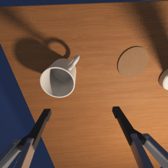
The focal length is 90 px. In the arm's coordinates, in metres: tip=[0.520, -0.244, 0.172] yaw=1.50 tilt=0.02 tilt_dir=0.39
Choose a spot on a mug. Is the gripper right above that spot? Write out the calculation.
Mug: pixel (59, 77)
Going straight down, the gripper lands at: (80, 74)
Gap right in the image ≈ -0.071 m
Gap up in the image ≈ -0.010 m
Image right, in the arm's axes = (cos(yaw), sin(yaw)) = (cos(1.50), sin(1.50)) = (0.071, 0.997)
Image up, in the arm's axes = (-sin(yaw), cos(yaw)) = (-0.997, 0.071)
Move = gap right * image right + gap up * image up = -0.071 * (0.071, 0.997) + (-0.010) * (-0.997, 0.071) = (0.005, -0.071) m
New position = tip + move = (0.520, -0.244) + (0.005, -0.071) = (0.525, -0.315) m
Length of the move = sqrt(0.005^2 + (-0.071)^2) = 0.071 m
Lined up (within 0.02 m)? 0.071 >= 0.02, so no
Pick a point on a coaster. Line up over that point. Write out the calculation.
Coaster: pixel (132, 62)
Going straight down, the gripper lands at: (80, 74)
Gap right in the image ≈ 0.174 m
Gap up in the image ≈ 0.039 m
Image right, in the arm's axes = (cos(yaw), sin(yaw)) = (cos(1.50), sin(1.50)) = (0.071, 0.997)
Image up, in the arm's axes = (-sin(yaw), cos(yaw)) = (-0.997, 0.071)
Move = gap right * image right + gap up * image up = 0.174 * (0.071, 0.997) + 0.039 * (-0.997, 0.071) = (-0.027, 0.176) m
New position = tip + move = (0.520, -0.244) + (-0.027, 0.176) = (0.493, -0.068) m
Length of the move = sqrt((-0.027)^2 + 0.176^2) = 0.178 m
Lined up before the move (within 0.02 m)? 0.178 >= 0.02, so no
